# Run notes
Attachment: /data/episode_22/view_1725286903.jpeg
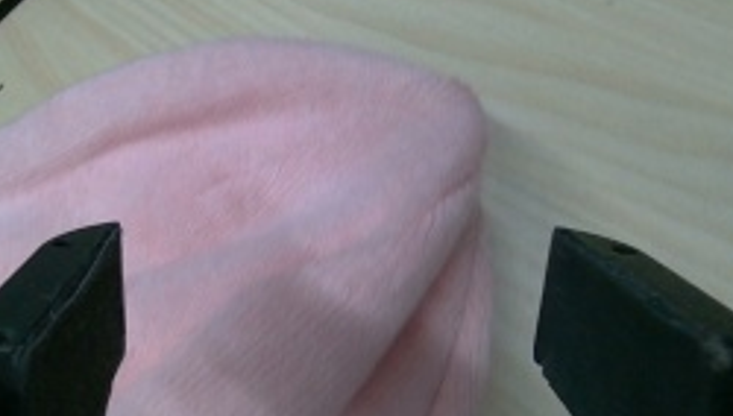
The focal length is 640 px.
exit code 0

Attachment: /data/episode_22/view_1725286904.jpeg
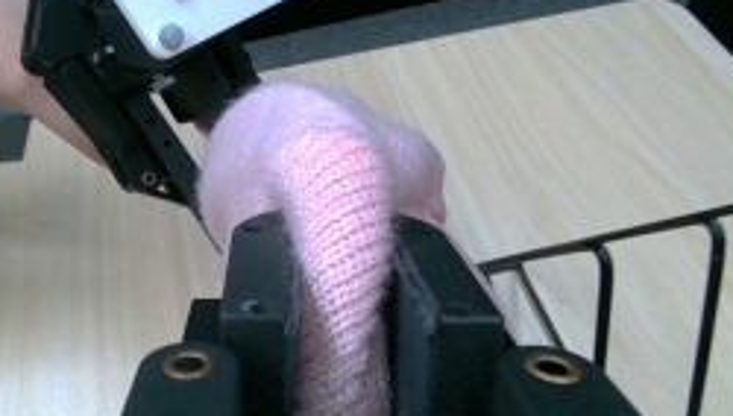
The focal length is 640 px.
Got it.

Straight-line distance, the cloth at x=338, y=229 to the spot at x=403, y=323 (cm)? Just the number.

1.7

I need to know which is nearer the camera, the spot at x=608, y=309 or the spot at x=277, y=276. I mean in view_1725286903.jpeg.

spot at x=608, y=309

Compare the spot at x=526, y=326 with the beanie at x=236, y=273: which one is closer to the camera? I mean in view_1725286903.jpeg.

beanie at x=236, y=273

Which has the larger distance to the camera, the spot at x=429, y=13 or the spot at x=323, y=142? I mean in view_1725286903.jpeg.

spot at x=429, y=13

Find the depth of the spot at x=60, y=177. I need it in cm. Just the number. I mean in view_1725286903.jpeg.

18.5

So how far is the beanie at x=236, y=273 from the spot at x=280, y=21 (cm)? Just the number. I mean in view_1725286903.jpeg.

11.7

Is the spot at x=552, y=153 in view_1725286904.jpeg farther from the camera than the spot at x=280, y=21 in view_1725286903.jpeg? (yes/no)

yes

